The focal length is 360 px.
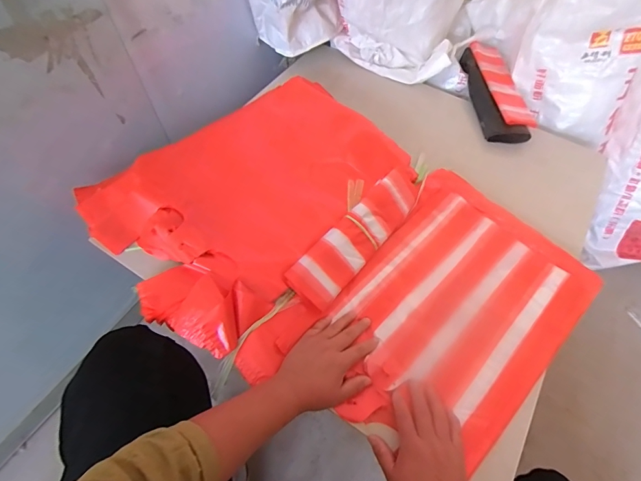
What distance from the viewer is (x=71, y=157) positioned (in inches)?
26.74

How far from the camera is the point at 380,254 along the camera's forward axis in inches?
25.84

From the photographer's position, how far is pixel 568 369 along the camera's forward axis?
3.484ft

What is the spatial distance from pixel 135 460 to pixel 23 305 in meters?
0.612

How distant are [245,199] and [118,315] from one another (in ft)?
1.903

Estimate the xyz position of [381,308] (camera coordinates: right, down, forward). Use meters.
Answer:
(0.103, 0.114, 0.612)

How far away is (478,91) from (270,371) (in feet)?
2.550

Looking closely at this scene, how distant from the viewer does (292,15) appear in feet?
2.697

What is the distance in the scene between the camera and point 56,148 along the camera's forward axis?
64.7cm

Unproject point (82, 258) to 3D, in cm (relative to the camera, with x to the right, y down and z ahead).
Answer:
(-53.7, 4.2, 81.9)

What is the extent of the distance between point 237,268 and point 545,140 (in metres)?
0.701

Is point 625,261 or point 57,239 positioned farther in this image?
point 625,261

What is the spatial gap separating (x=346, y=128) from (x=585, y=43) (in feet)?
1.779

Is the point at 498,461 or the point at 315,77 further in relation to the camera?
the point at 315,77

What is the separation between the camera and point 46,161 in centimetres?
64.5

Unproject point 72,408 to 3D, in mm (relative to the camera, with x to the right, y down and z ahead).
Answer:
(-349, 237, 512)

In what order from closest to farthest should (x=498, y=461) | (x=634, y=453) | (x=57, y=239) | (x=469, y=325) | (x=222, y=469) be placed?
(x=222, y=469) → (x=498, y=461) → (x=469, y=325) → (x=57, y=239) → (x=634, y=453)

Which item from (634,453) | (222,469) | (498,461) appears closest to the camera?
(222,469)

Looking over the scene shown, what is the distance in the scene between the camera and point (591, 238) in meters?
1.048

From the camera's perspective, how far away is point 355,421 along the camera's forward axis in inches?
20.70

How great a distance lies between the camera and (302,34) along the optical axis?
0.879m

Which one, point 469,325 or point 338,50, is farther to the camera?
point 338,50

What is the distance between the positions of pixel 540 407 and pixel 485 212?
0.706m
